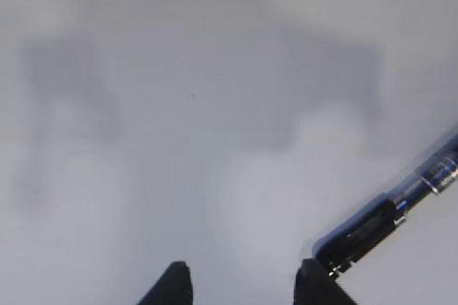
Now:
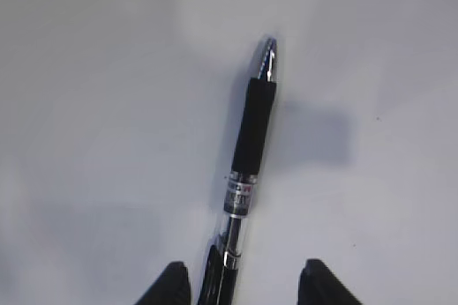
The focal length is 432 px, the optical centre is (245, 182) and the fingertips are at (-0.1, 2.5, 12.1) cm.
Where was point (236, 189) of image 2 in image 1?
[453, 172]
